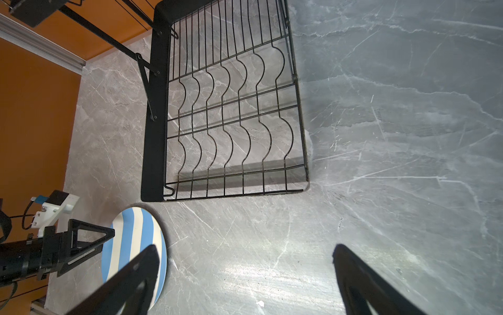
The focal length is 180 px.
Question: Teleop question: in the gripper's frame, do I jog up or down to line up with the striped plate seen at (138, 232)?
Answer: down

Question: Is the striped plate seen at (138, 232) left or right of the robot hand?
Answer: left

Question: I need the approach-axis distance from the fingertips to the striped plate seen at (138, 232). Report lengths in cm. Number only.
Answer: 22.0

